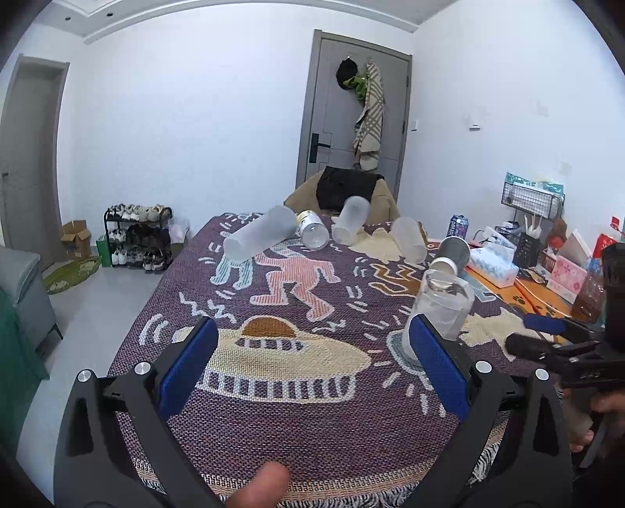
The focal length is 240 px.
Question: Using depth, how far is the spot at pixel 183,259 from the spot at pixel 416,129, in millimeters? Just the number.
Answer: 1928

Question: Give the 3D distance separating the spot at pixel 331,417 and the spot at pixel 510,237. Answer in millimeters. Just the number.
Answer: 953

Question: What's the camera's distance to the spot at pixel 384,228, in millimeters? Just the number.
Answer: 697

